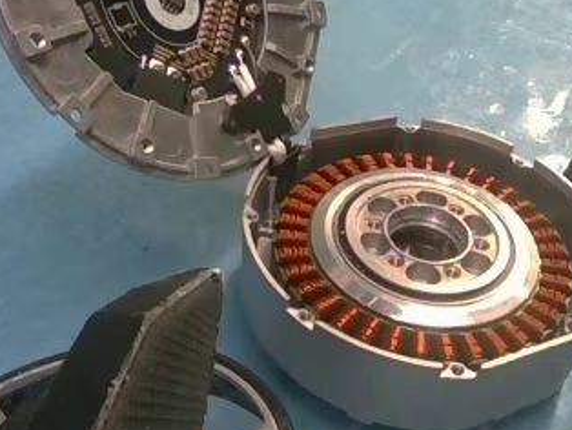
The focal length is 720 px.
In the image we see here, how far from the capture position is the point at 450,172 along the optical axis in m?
0.210

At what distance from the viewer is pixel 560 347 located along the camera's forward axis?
15.3 centimetres

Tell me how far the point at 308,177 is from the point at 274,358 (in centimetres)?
5.8

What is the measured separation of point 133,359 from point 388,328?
0.097 metres

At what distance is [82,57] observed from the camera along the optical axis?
0.563ft

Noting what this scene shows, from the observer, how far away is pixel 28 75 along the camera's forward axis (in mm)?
164

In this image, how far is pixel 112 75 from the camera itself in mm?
179

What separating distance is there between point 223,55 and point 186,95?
0.017m

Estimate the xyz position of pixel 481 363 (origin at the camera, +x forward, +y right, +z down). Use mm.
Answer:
(148, 42, 32)

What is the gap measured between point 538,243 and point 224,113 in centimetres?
9.2

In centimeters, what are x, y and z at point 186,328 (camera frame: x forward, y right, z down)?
(9.0, -1.2, 1.4)

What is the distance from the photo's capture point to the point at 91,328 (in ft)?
0.261

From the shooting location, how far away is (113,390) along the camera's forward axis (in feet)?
0.227

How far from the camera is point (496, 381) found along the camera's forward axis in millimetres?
152

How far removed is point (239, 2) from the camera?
0.203 m

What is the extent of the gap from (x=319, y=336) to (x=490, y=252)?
56 millimetres

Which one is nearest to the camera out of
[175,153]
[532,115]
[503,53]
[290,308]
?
[290,308]

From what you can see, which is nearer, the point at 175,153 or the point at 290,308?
the point at 290,308

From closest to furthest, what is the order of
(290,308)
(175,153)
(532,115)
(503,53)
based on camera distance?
(290,308) < (175,153) < (532,115) < (503,53)

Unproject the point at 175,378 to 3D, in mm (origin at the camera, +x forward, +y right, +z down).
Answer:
(85, -13, 19)

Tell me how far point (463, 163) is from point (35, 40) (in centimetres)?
12.3

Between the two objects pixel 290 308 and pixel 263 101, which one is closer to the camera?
pixel 290 308
